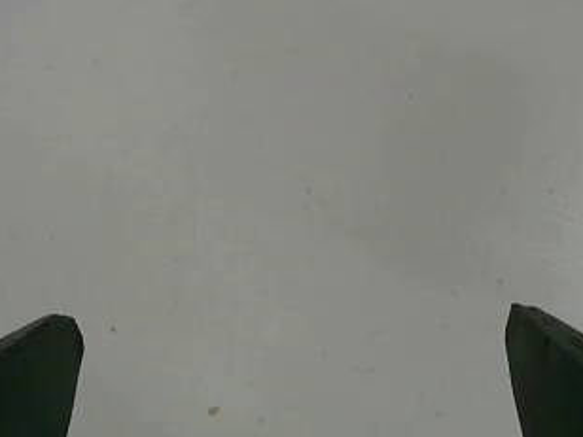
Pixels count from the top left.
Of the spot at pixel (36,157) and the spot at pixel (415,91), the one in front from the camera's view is the spot at pixel (415,91).
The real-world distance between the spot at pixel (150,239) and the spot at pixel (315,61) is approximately 0.125 metres.
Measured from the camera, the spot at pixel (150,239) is 0.391 metres away.
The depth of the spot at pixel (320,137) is 0.373 metres.
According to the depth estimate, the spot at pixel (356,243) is 0.353 metres from the camera.
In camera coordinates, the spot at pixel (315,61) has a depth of 0.384 metres.
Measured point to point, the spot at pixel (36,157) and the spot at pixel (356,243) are 0.196 metres apart.
